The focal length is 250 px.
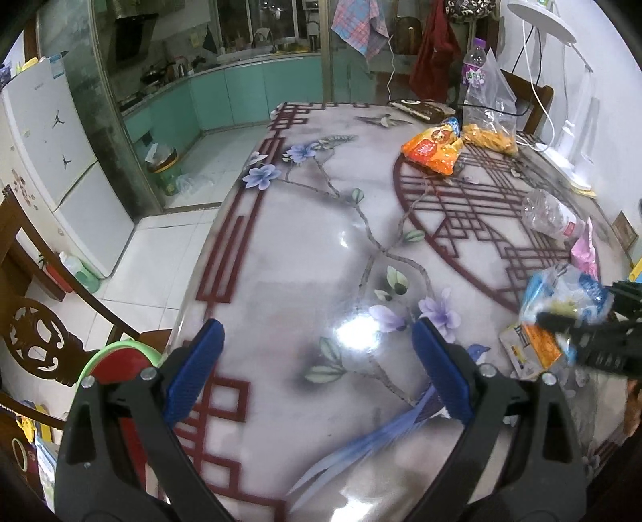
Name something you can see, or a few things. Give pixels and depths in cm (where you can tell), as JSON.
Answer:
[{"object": "orange snack bag", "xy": [433, 149], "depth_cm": 33.7}, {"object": "patterned table", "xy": [305, 249], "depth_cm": 26.5}, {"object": "wooden chair", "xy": [36, 321]}]

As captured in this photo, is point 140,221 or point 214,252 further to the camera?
point 140,221

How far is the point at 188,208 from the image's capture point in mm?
1531

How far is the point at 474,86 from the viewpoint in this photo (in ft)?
1.245

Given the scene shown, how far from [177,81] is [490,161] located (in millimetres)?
2644

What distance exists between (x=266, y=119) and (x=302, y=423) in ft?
9.048

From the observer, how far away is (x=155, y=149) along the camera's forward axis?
4.709 feet

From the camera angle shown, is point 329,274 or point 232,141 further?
point 232,141

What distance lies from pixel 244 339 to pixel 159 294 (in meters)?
1.216

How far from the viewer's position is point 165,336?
20.33 inches

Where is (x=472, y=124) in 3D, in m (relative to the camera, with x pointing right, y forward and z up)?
(0.347, 0.426, 0.288)

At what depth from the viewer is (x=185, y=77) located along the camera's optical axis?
70.68 inches

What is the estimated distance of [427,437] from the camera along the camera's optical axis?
13.8 centimetres

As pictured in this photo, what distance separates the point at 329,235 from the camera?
0.276 m

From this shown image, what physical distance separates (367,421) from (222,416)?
4.54 inches

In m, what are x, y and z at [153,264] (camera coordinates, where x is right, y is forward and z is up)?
(-0.997, 1.236, -0.074)

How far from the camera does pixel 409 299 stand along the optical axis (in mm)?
219

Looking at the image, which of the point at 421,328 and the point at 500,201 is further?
the point at 500,201
